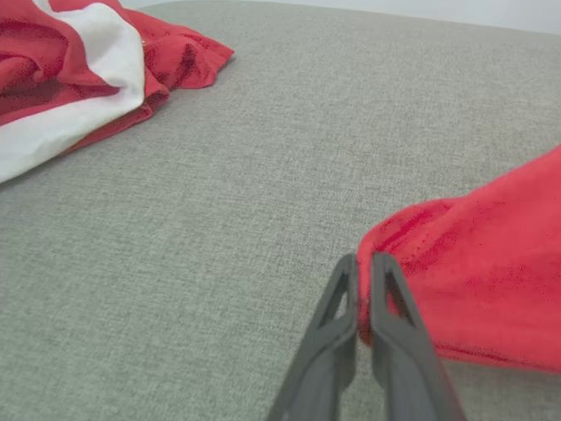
* **the surface at (250, 355) distance from the surface at (84, 25):** 0.184 meters
* **the surface at (254, 372) / the surface at (32, 63) distance:** 0.185 meters
* **range the surface at (547, 235) to the surface at (340, 219):** 0.082 meters
* **closer: the surface at (547, 235) or the surface at (32, 63):** the surface at (547, 235)
* **lens-to-surface at (506, 352) distance:** 0.116 meters
